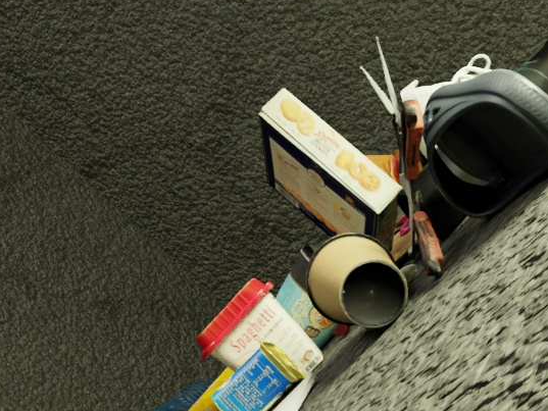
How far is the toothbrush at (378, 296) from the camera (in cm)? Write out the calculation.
Edge pixels: (340, 296), (408, 296)
Actual size across the view ≈ 7.3 cm
Apparent size = 408 − 340 = 68 px
Focal length ≈ 940 px
Depth = focal length × actual size / apparent size = 940 × 7.3 / 68 = 100.9 cm
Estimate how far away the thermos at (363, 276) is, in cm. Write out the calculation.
Edge pixels: (305, 287), (408, 287)
Actual size across the view ≈ 9.7 cm
Apparent size = 408 − 305 = 103 px
Depth = focal length × actual size / apparent size = 940 × 9.7 / 103 = 88.5 cm
